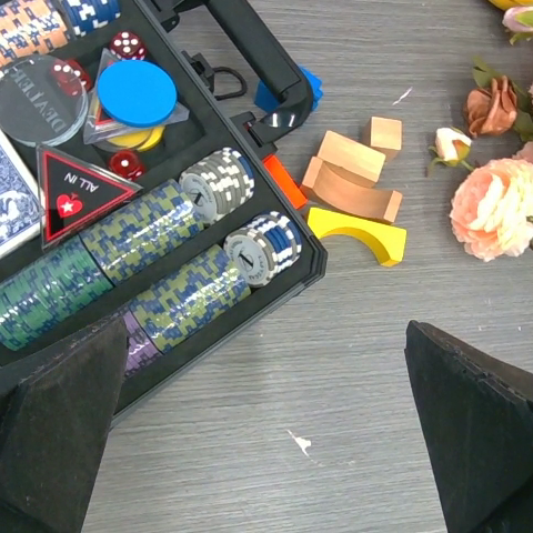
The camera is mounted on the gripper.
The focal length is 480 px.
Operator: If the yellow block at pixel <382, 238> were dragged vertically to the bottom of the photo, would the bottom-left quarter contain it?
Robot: no
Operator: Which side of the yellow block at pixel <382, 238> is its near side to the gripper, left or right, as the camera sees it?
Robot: left
